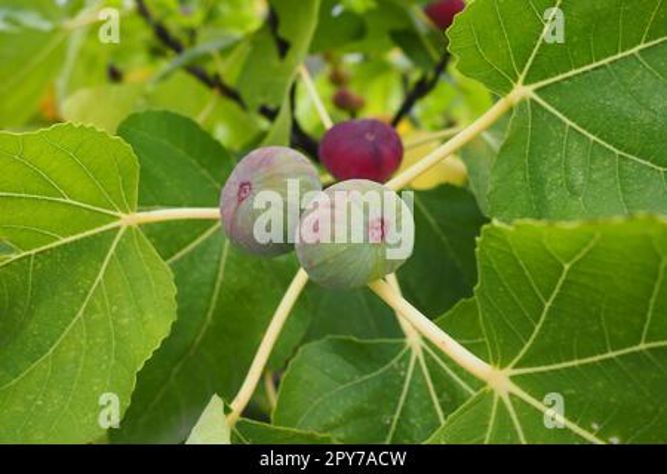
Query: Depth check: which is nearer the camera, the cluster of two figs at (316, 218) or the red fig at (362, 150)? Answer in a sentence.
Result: From the camera's viewpoint, the closer of the cluster of two figs at (316, 218) and the red fig at (362, 150) is the cluster of two figs.
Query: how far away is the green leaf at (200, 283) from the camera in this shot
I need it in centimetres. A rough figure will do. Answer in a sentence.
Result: The green leaf at (200, 283) sits 69 cm from the camera.
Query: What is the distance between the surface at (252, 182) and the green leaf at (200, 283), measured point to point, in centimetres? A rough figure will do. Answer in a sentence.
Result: The vector from the surface at (252, 182) to the green leaf at (200, 283) has a length of 14 cm.
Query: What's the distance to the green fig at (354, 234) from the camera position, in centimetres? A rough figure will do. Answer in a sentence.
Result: The green fig at (354, 234) has a depth from the camera of 52 cm.
